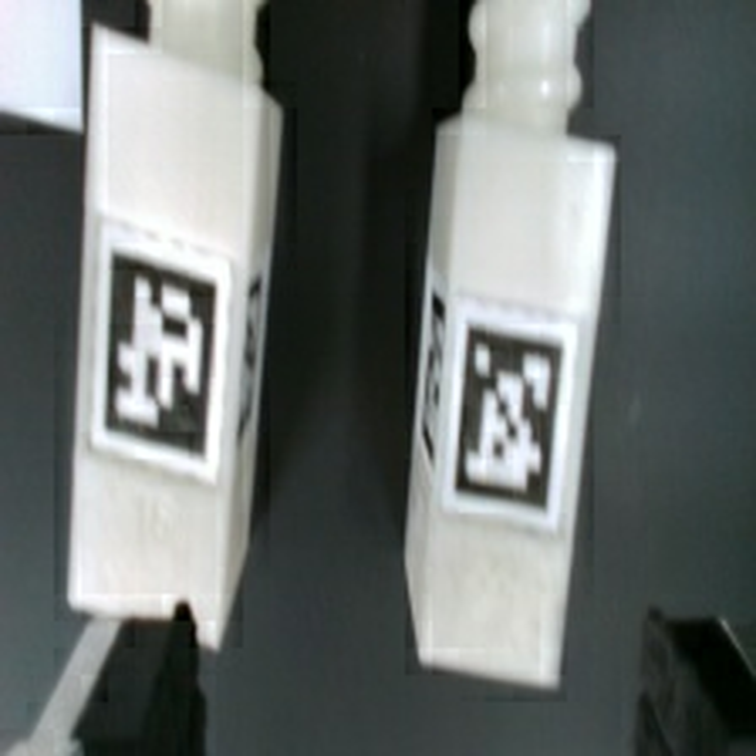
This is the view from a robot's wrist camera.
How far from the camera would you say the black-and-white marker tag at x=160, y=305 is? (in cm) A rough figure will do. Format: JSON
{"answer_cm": 10}
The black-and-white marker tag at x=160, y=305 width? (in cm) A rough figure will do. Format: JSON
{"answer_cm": 2}
